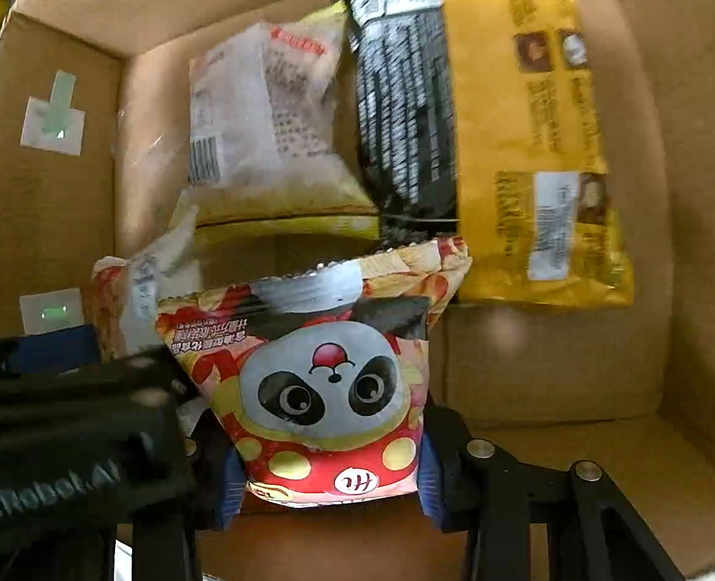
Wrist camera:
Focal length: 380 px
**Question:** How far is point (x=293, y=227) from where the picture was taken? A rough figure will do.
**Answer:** Roughly 14 cm from the viewpoint.

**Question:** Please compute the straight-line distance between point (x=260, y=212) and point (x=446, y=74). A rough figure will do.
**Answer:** Somewhere around 9 cm.

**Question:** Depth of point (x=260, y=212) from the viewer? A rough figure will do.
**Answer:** I'd estimate 14 cm.

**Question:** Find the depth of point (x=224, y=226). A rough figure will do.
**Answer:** Depth: 14 cm.

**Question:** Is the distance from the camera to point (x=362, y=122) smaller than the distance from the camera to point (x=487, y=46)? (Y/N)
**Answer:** N.

